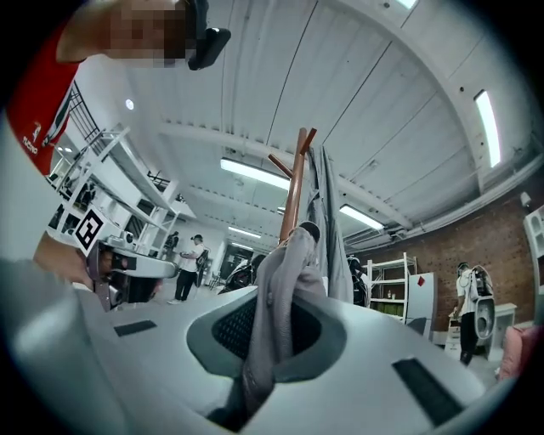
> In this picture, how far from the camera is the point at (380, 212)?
Around 2.397 m
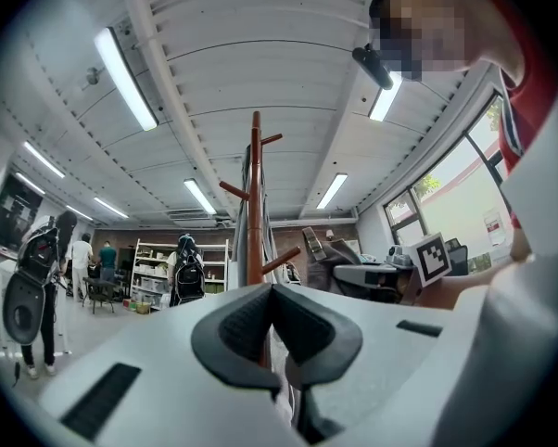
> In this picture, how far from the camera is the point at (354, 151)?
Around 2.064 m
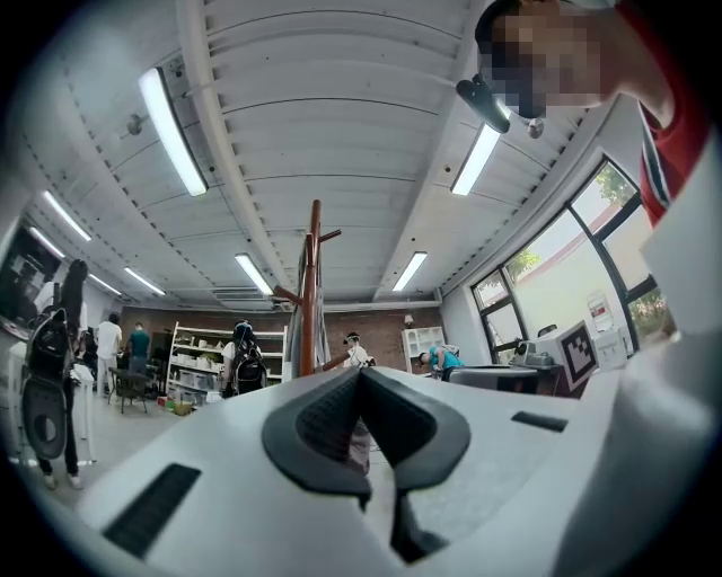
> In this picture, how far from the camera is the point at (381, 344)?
Around 3.930 m
